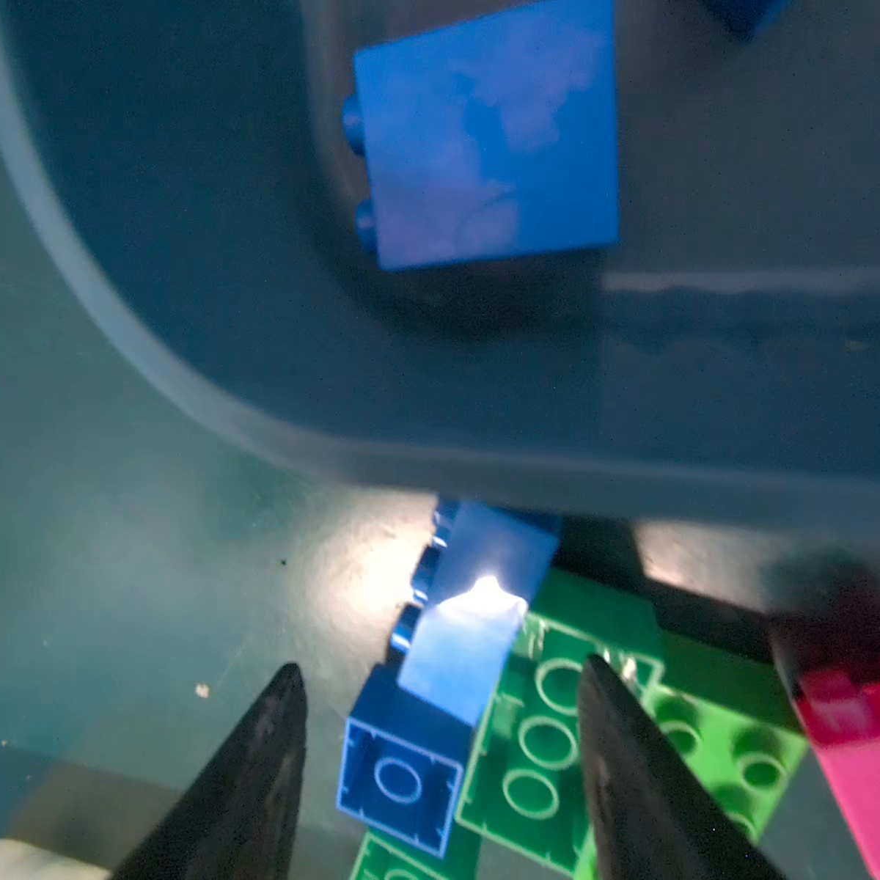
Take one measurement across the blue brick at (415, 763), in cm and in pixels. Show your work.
Actual size ≈ 3.2 cm
Edge pixels: (345, 731), (461, 784)
Apparent size = sqrt((461 - 345)^2 + (784 - 731)^2) = 128 px
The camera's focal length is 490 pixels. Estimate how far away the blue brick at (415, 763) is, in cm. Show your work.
Depth = focal length * actual size / apparent size = 490 * 3.2 / 128 = 12.2 cm
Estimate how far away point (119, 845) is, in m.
0.217
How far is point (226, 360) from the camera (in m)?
0.063
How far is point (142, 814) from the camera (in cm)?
20.6
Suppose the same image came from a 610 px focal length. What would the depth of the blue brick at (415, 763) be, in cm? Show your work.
Depth = focal length * actual size / apparent size = 610 * 3.2 / 128 = 15.2 cm
